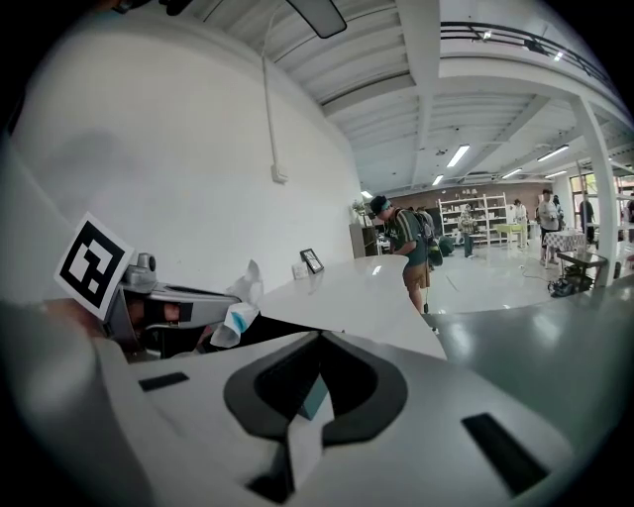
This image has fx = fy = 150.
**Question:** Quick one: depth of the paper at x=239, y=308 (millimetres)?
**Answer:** 152

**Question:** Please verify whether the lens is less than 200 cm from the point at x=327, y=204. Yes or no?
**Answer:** Yes.

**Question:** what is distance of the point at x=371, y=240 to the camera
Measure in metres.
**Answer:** 1.937

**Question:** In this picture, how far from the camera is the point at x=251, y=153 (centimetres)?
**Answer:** 58.8

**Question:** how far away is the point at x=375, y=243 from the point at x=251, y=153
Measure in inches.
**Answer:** 77.9

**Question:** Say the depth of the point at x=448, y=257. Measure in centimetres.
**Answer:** 367.5

